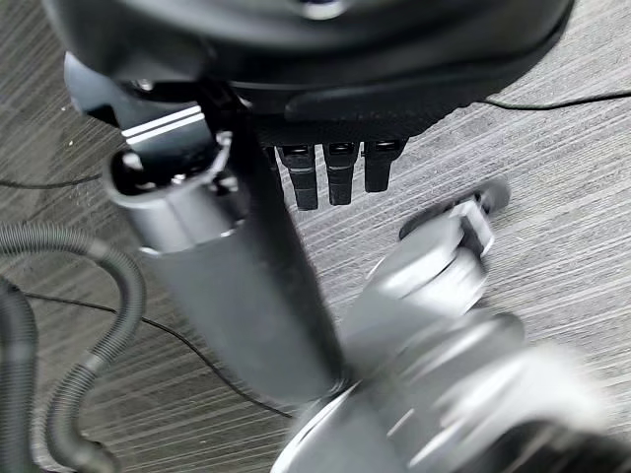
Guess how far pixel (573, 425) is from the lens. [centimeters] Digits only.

8.9

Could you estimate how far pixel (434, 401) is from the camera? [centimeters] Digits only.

10.3

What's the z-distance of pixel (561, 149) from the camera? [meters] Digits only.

0.540

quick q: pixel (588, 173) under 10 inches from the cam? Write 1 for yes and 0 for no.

0

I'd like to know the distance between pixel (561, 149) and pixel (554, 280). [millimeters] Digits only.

243

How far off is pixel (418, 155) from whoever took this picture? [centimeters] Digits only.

60.7

